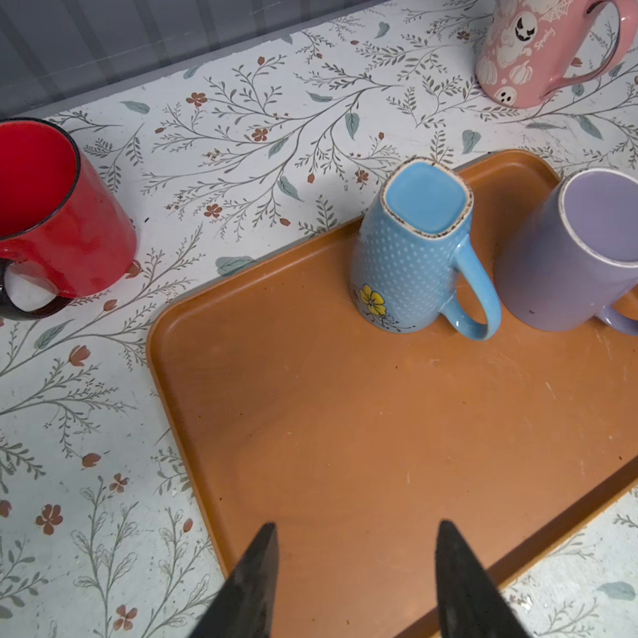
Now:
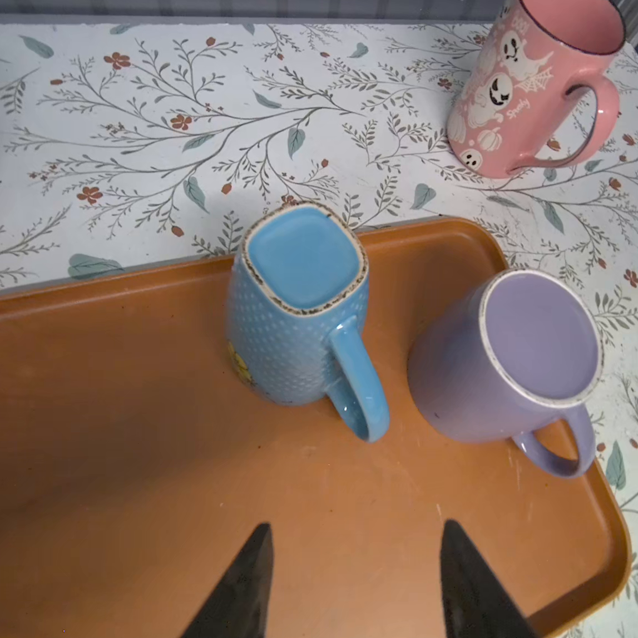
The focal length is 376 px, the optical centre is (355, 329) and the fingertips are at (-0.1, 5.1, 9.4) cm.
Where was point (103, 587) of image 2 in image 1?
[316, 483]
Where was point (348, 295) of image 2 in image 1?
[465, 217]
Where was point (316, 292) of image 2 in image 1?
[441, 220]
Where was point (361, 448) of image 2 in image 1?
[474, 352]
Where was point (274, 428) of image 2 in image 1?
[403, 351]
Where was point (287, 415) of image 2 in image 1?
[410, 340]
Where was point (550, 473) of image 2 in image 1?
[636, 335]
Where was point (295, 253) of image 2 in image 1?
[417, 196]
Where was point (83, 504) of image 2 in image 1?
[285, 430]
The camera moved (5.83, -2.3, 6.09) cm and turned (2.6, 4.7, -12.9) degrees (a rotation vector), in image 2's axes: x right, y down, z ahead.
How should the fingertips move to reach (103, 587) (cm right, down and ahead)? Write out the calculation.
In image 1: (316, 483)
Lens distortion: small
Corrected for the turn = (316, 483) rotated by (-2.6, -4.7, 12.9) degrees = (247, 489)
Parallax in x = 247 - 103 = 144 px
Pixels from centre = 247 - 355 = -108 px
Depth = (focal length × move right - pixels from centre × move ahead) / parallax = (376 × 5.83 - (-108) × 6.09) / 144 = (2192.08 - (-657.72)) / 144 = 2849.8 / 144 = 19.8 cm
Right of the camera ≈ -13.4 cm
Down from the camera ≈ 12.8 cm
From the fingertips = (right, down, depth) - fingertips = (-13.4, 12.8, 19.8) - (-0.1, 5.1, 9.4) = (-13.3, 7.7, 10.4) cm
If I closed now, would that point be between the fingertips? no
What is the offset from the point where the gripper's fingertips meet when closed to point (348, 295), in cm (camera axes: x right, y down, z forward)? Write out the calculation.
In image 1: (465, 217)
Lens distortion: small
Corrected for the turn = (465, 217) rotated by (-2.6, -4.7, 12.9) degrees = (451, 260)
Parallax in x = 451 - 348 = 103 px
Pixels from centre = 451 - 355 = 96 px
Depth = (focal length × move right - pixels from centre × move ahead) / parallax = (376 × 5.83 - 96 × 6.09) / 103 = (2192.08 - 584.64) / 103 = 1607.44 / 103 = 15.6 cm
Right of the camera = (x - centre x) × depth / focal length = (348 - 355) × 15.6 / 376 = -0.3 cm
Down from the camera = (y - centre y) × depth / focal length = (295 - 329) × 15.6 / 376 = -1.4 cm
From the fingertips = (right, down, depth) - fingertips = (-0.3, -1.4, 15.6) - (-0.1, 5.1, 9.4) = (-0.2, -6.5, 6.2) cm
If I closed now, would that point be between the fingertips? no
